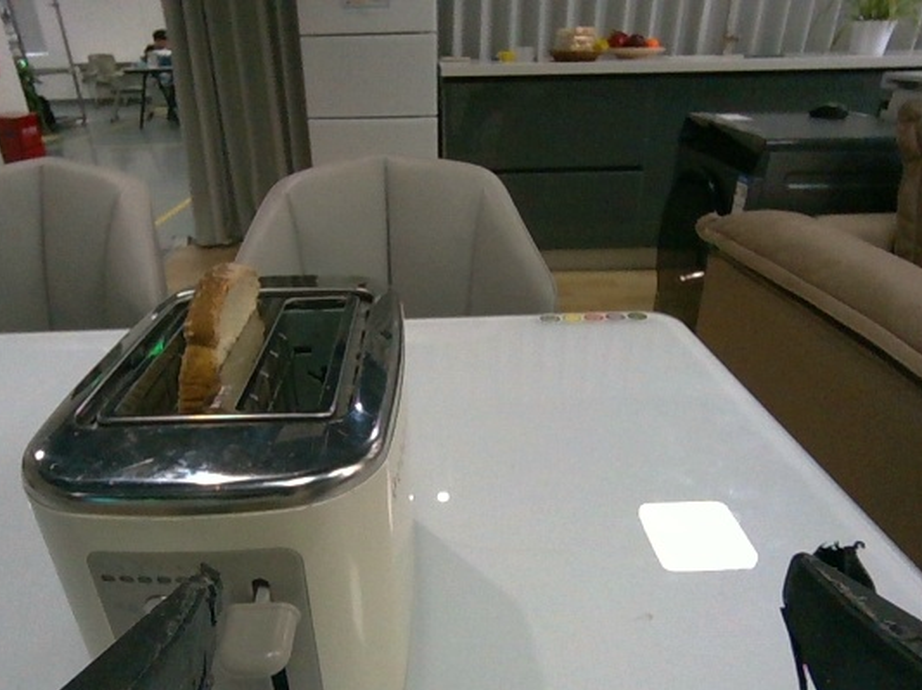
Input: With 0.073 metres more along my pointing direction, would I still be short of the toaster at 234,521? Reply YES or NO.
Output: YES
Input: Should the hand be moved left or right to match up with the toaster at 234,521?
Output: left
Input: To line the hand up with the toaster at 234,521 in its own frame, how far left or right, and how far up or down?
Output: 0.075 metres to the left, 0.087 metres down
